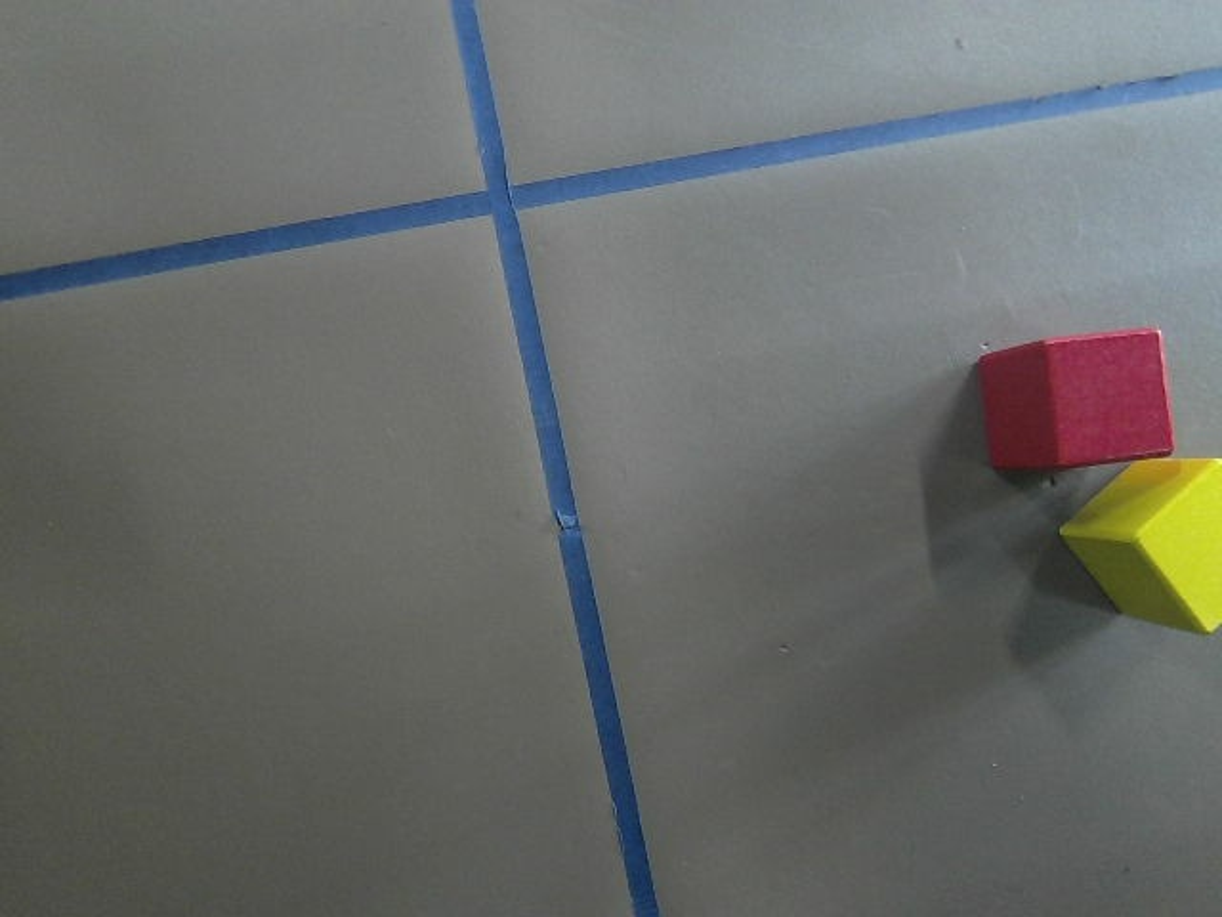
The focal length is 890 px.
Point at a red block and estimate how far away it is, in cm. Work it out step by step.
Location: (1079, 400)
Opposite edges: (1068, 336), (1084, 465)
Apparent span = √((1084 - 1068)² + (465 - 336)²) = 130 px
Real span ≈ 4.8 cm
Distance from the camera = focal length · real span / apparent span = 890 · 4.8 / 130 = 32.9 cm
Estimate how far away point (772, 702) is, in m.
0.366
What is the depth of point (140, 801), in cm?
34.1
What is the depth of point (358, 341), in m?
0.353
